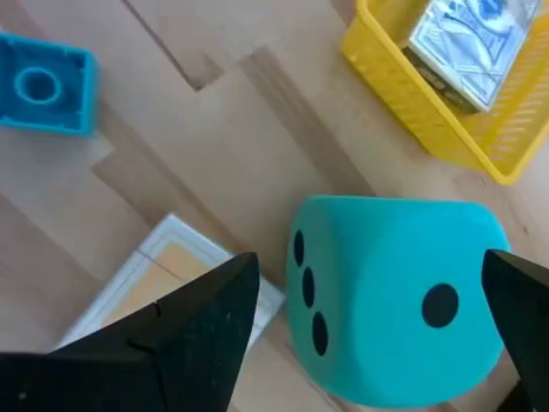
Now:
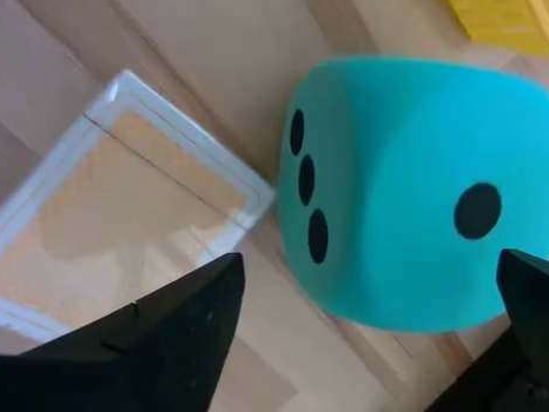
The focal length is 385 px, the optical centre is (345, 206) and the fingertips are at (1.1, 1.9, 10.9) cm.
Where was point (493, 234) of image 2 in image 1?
[455, 321]
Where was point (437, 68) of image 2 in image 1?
[398, 204]
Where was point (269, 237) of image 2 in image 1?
[280, 334]
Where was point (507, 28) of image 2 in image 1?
[455, 153]
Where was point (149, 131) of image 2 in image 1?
[187, 258]
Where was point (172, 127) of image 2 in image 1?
[204, 253]
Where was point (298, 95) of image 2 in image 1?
[298, 218]
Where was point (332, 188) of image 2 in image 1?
[329, 296]
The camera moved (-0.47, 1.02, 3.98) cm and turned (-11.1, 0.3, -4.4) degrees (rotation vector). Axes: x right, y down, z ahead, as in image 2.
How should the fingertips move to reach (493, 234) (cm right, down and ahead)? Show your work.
Match in image 1: (455, 321)
Lens distortion: small
With the camera's turn undone = (455, 321) rotated by (11.1, -0.3, 4.4) degrees = (443, 251)
Disparity in x = 443 - 493 = -50 px
Pixels from centre = 443 - 345 = 98 px
Depth = (focal length * move right - pixels from centre * move ahead) / disparity = (385 * (-0.47) - 98 * 3.98) / (-50) = (-180.95 - 390.04) / (-50) = -570.99 / (-50) = 11.4 cm
Right of the camera = (x - centre x) * depth / focal length = (493 - 345) * 11.4 / 385 = 4.4 cm
Down from the camera = (y - centre y) * depth / focal length = (234 - 206) * 11.4 / 385 = 0.8 cm
From the fingertips = (right, down, depth) - fingertips = (4.4, 0.8, 11.4) - (1.1, 1.9, 10.9) = (3.3, -1.1, 0.5) cm
Is that point where the fingertips would close? maybe
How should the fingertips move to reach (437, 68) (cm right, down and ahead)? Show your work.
Match in image 1: (398, 204)
Lens distortion: small
With the camera's turn undone = (398, 204) rotated by (11.1, -0.3, 4.4) degrees = (400, 133)
Disparity in y = 133 - 68 = 65 px
Pixels from centre = 133 - 206 = -73 px
Depth = (focal length * move down - pixels from centre * move ahead) / disparity = (385 * 1.02 - (-73) * 3.98) / 65 = (392.7 - (-290.54)) / 65 = 683.24 / 65 = 10.5 cm
Right of the camera = (x - centre x) * depth / focal length = (437 - 345) * 10.5 / 385 = 2.5 cm
Down from the camera = (y - centre y) * depth / focal length = (68 - 206) * 10.5 / 385 = -3.8 cm
From the fingertips = (right, down, depth) - fingertips = (2.5, -3.8, 10.5) - (1.1, 1.9, 10.9) = (1.4, -5.7, -0.4) cm
Is that point where the fingertips would close? no
